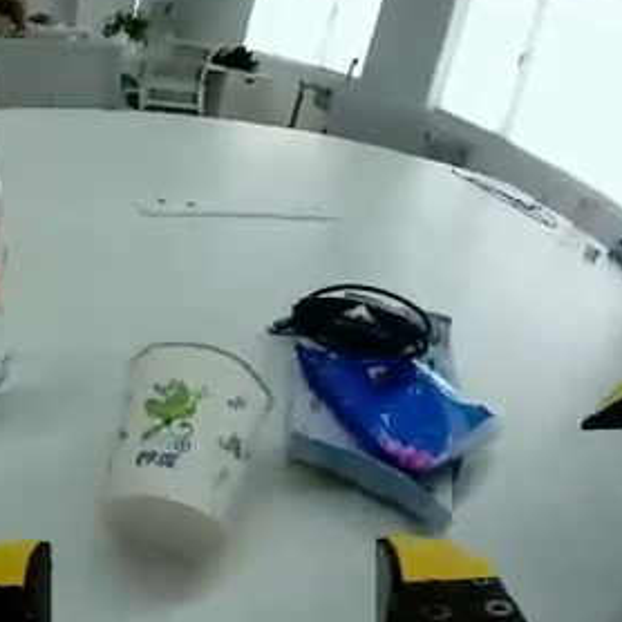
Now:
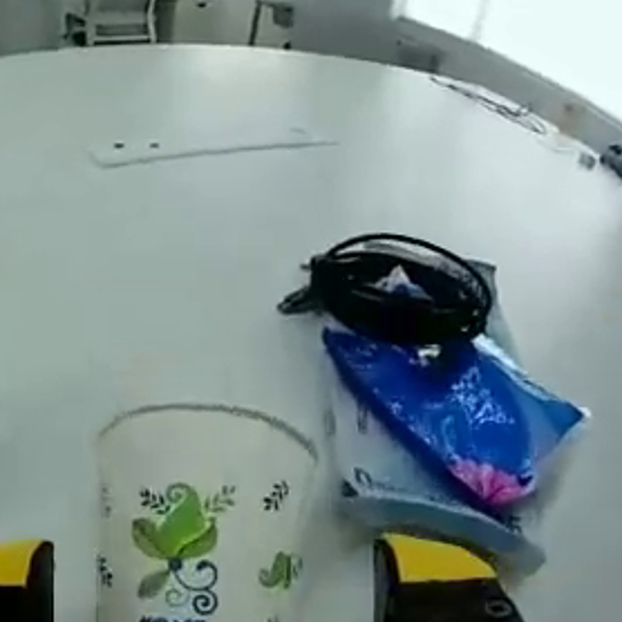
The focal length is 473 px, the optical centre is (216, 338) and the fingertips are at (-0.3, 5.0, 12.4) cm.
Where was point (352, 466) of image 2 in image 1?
[301, 423]
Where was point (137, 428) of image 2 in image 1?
[156, 355]
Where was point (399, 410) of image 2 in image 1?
[347, 403]
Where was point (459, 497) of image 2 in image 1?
[384, 462]
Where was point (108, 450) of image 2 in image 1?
[135, 372]
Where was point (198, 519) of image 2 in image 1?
[186, 401]
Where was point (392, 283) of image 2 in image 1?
[354, 313]
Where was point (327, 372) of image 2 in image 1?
[295, 373]
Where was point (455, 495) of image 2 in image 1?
[381, 460]
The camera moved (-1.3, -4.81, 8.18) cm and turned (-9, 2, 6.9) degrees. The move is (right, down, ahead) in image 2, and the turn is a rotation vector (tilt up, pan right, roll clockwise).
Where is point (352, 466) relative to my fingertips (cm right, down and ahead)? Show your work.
In image 1: (301, 423)
Lens distortion: small
Without the rotation = (301, 423) rotated by (9, -2, -6.9) degrees = (288, 338)
Parallax in y = 338 - 466 = -128 px
Pixels from centre = 338 - 338 = 0 px
Depth = (focal length * move down - pixels from centre * move ahead) / parallax = (473 * (-4.81) - 0 * 8.18) / (-128) = (-2275.13 - 0) / (-128) = -2275.13 / (-128) = 17.8 cm
Right of the camera ≈ 5.4 cm
Down from the camera ≈ 5.1 cm
From the fingertips = (right, down, depth) - fingertips = (5.4, 5.1, 17.8) - (-0.3, 5.0, 12.4) = (5.7, 0.1, 5.4) cm
Between the fingers? no
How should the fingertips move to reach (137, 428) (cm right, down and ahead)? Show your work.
In image 1: (156, 355)
Lens distortion: small
Without the rotation = (156, 355) rotated by (9, -2, -6.9) degrees = (137, 289)
Parallax in y = 289 - 428 = -139 px
Pixels from centre = 289 - 338 = -49 px
Depth = (focal length * move down - pixels from centre * move ahead) / parallax = (473 * (-4.81) - (-49) * 8.18) / (-139) = (-2275.13 - (-400.82)) / (-139) = -1874.31 / (-139) = 13.5 cm
Right of the camera = (x - centre x) * depth / focal length = (137 - 216) * 13.5 / 473 = -2.3 cm
Down from the camera = (y - centre y) * depth / focal length = (428 - 338) * 13.5 / 473 = 2.6 cm
From the fingertips = (right, down, depth) - fingertips = (-2.3, 2.6, 13.5) - (-0.3, 5.0, 12.4) = (-2.0, -2.4, 1.1) cm
Between the fingers? no
